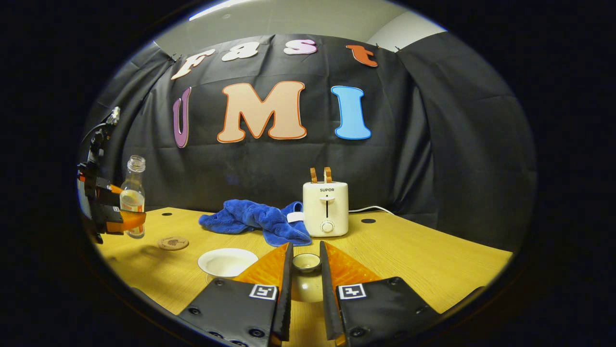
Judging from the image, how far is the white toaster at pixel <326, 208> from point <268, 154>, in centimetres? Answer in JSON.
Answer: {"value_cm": 36.0}
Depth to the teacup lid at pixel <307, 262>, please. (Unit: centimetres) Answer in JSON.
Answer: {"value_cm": 11.6}
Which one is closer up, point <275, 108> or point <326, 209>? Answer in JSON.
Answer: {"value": "point <326, 209>"}
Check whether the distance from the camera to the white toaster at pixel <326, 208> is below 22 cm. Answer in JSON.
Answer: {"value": false}
